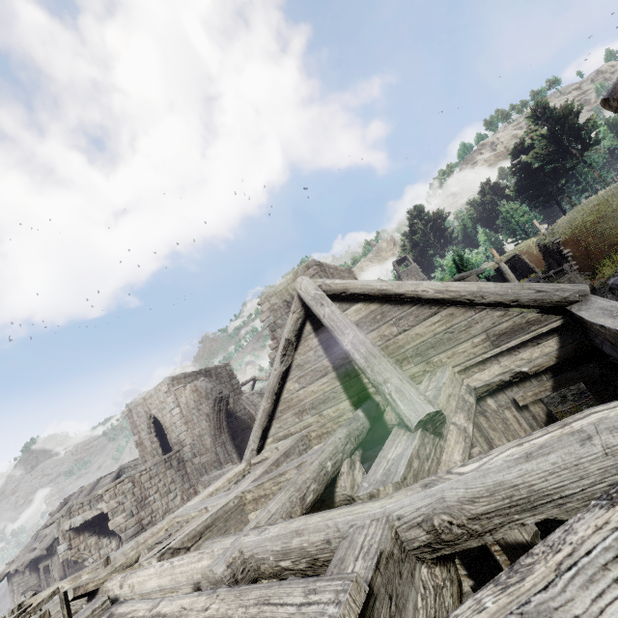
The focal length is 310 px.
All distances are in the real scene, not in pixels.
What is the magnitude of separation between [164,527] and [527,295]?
27.2 ft

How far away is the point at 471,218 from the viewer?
5622 centimetres

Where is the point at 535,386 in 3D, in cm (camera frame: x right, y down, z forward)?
(402, 138, 549)

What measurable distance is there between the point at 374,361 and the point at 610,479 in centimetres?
275

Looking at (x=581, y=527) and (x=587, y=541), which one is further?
(x=581, y=527)

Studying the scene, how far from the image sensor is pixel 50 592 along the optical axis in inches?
81.8

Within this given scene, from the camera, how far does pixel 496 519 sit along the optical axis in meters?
1.84

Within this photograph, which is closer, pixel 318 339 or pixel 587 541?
pixel 587 541

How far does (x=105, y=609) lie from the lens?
373 centimetres

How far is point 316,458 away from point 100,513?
20.8m

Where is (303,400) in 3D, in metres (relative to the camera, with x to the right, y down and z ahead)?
(-0.14, 2.34, 7.93)

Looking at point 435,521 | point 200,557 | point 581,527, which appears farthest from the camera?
point 200,557

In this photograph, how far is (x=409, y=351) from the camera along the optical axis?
646 centimetres

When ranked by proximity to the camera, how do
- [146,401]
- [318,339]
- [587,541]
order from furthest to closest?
[146,401] → [318,339] → [587,541]

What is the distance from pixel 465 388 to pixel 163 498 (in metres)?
19.4

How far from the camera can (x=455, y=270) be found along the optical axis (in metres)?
33.0

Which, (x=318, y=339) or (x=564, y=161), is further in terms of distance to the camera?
(x=564, y=161)

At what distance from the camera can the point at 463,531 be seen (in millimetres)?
1928

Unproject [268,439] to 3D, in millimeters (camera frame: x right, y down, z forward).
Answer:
(-1119, 3652, 8625)

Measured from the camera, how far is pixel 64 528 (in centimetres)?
1645

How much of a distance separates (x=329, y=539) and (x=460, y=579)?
39.6 inches

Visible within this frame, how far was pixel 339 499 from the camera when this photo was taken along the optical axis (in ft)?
15.0

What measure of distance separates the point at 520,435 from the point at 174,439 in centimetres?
2072
